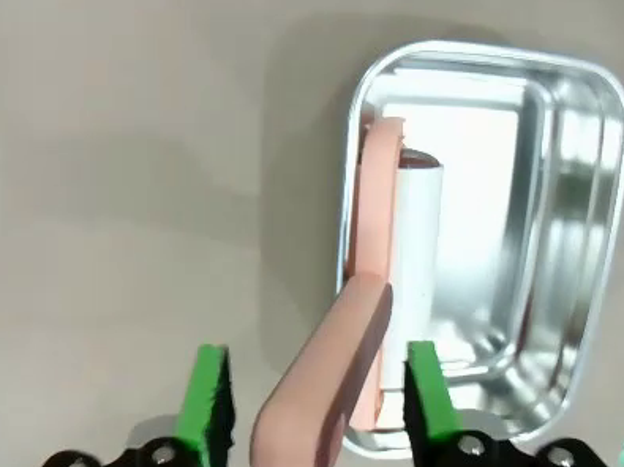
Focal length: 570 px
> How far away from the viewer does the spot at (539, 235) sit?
Approximately 0.283 m.
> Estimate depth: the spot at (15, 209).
Approximately 0.248 m.
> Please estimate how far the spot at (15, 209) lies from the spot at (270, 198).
Approximately 0.124 m.
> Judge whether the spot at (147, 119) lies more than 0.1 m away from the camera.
Yes.
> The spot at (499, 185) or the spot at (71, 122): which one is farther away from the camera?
The spot at (499, 185).
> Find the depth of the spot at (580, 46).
Approximately 0.265 m.
